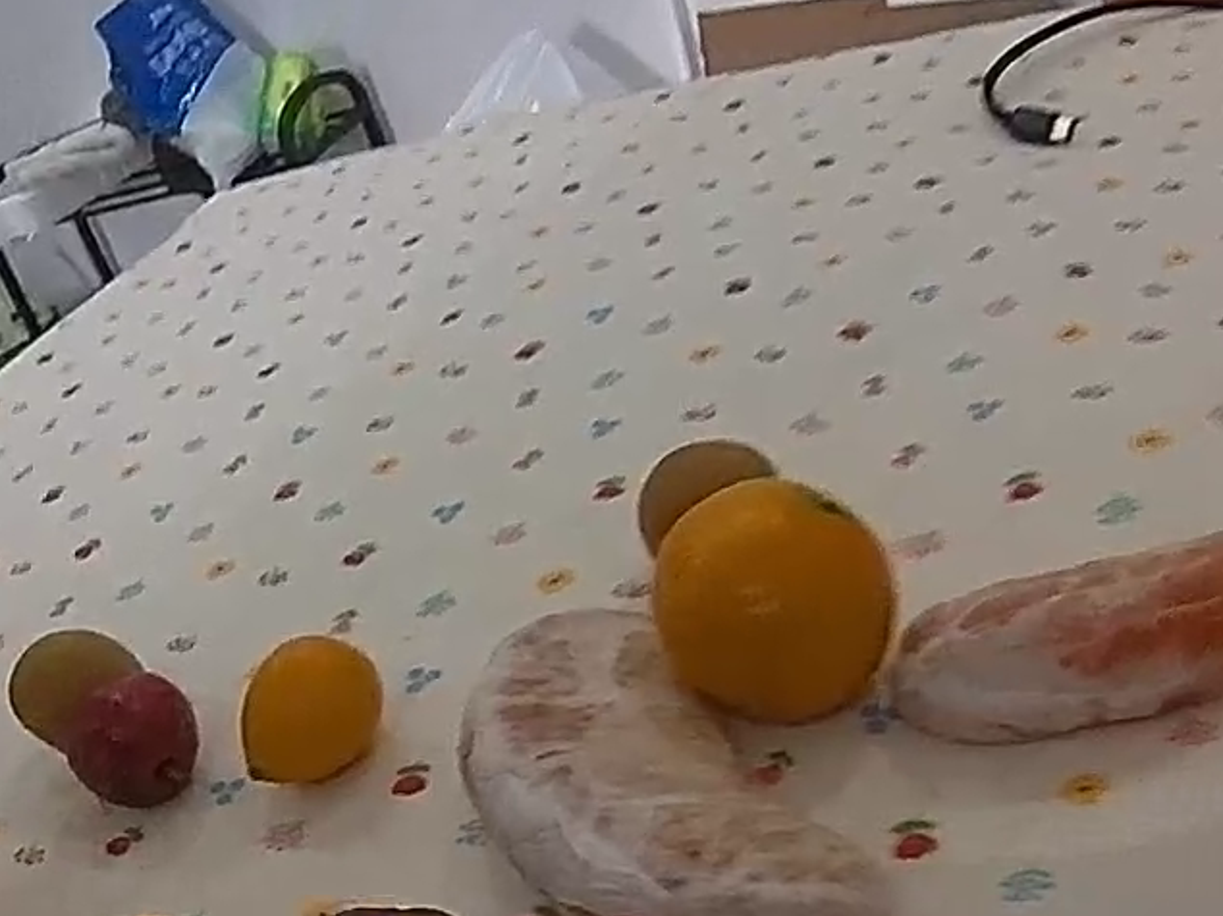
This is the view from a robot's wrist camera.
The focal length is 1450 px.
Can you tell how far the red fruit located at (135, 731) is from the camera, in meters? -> 0.262 m
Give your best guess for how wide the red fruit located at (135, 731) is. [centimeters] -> 2.6 cm
